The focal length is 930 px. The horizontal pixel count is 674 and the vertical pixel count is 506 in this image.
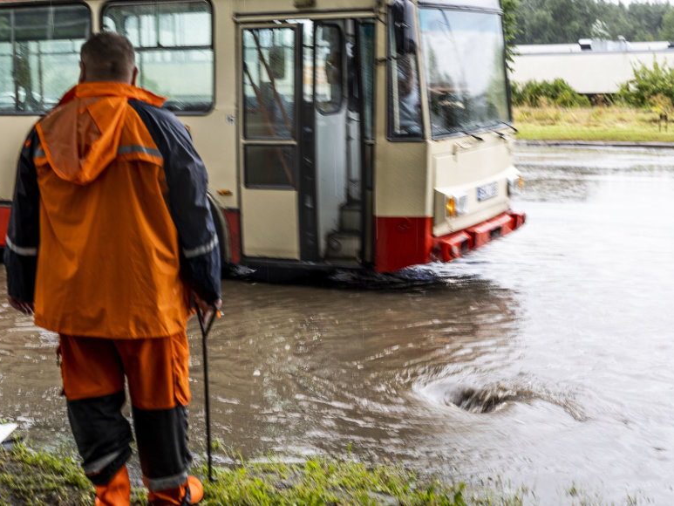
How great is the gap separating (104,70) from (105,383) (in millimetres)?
1199

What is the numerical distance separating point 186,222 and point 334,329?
13.8 ft

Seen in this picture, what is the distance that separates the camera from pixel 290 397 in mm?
5909

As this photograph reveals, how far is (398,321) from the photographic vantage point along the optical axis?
25.8ft

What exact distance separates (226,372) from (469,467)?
2.20m

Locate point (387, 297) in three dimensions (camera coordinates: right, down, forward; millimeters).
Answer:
(477, 416, 8835)

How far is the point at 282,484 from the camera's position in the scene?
4.23 metres

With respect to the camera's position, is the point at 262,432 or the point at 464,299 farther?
the point at 464,299

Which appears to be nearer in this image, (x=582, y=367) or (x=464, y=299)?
(x=582, y=367)

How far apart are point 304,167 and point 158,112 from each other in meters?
5.05

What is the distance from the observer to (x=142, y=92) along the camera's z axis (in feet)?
11.9

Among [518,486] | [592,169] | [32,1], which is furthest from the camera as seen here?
[592,169]

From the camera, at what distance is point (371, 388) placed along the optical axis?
19.9 ft

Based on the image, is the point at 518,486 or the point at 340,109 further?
the point at 340,109

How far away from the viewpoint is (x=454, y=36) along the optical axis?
896 centimetres

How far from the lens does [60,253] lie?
11.5 feet

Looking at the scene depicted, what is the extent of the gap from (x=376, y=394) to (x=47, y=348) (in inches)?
104

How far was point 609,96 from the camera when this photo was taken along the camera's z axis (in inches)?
1929

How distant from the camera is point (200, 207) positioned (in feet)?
11.6

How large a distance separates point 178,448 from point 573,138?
28.2m

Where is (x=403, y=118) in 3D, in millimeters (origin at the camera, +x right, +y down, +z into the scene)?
(591, -1203, 8361)

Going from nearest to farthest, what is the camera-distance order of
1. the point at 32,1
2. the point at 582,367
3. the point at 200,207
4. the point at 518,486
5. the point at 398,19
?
the point at 200,207 < the point at 518,486 < the point at 582,367 < the point at 398,19 < the point at 32,1

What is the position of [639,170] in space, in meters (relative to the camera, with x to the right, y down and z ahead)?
(6.53, -1.78, 20.34)
